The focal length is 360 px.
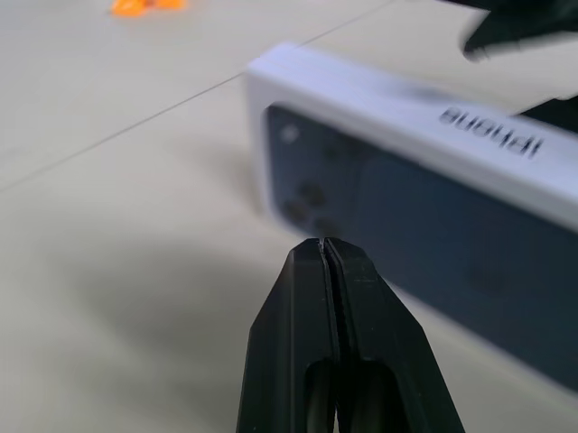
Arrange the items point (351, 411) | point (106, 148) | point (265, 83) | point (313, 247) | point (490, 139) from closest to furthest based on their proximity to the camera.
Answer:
point (351, 411), point (313, 247), point (490, 139), point (265, 83), point (106, 148)

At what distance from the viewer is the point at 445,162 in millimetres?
111

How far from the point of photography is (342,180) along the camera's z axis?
0.14 metres

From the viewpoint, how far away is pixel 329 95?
12.6 centimetres

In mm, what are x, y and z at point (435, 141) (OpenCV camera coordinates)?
(45, -24, 110)

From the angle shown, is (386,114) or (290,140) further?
(290,140)

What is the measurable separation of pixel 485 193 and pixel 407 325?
0.06m

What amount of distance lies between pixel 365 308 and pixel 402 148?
70 millimetres

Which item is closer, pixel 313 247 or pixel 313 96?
pixel 313 247

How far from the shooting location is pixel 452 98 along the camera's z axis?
12.2 centimetres

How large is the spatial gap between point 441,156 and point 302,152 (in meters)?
0.06

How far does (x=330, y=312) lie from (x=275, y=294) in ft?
0.05

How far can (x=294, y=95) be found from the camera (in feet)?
0.43

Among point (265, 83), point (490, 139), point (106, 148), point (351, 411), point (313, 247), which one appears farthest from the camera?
point (106, 148)

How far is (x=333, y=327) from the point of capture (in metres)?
0.06

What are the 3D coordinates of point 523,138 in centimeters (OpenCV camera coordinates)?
(7.2, -2.5, 10.9)

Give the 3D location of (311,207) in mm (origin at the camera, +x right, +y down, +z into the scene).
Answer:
(10, -5, 163)

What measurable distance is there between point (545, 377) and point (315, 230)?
10.8 centimetres

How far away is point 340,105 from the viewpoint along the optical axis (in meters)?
0.12

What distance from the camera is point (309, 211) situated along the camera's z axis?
16.6 centimetres

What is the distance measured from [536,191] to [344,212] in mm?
68

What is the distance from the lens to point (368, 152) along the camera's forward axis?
12.5 centimetres
